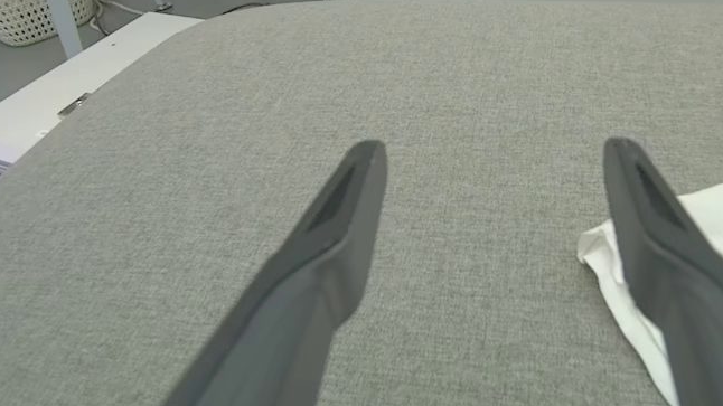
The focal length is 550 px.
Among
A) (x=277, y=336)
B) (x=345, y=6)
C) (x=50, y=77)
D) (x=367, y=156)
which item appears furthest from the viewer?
(x=50, y=77)

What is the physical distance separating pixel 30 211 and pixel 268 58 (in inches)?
5.82

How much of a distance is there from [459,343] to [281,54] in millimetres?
236

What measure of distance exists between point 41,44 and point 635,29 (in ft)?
4.36

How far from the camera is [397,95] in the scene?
290mm

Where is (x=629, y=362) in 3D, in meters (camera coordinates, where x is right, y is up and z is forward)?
(0.084, -0.051, 0.167)

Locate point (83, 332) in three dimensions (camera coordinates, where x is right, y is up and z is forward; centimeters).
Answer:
(-10.0, -4.6, 23.0)

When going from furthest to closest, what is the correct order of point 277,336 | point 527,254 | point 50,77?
point 50,77, point 527,254, point 277,336

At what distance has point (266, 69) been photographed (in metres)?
0.34

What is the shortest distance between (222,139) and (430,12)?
0.17m

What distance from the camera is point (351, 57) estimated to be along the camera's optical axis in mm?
331

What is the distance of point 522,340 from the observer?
0.18 m

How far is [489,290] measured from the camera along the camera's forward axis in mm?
196

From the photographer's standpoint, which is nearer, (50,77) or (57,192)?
(57,192)

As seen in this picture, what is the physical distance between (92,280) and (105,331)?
1.19 inches

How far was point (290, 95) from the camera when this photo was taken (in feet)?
1.03

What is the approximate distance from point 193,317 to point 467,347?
4.01 inches

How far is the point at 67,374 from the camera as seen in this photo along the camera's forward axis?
0.716 feet

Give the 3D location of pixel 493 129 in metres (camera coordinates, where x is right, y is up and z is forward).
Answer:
(0.062, 0.035, 0.254)

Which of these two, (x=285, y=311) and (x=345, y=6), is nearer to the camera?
(x=285, y=311)

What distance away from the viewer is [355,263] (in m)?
0.09

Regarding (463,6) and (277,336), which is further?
(463,6)

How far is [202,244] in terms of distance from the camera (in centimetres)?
24.6
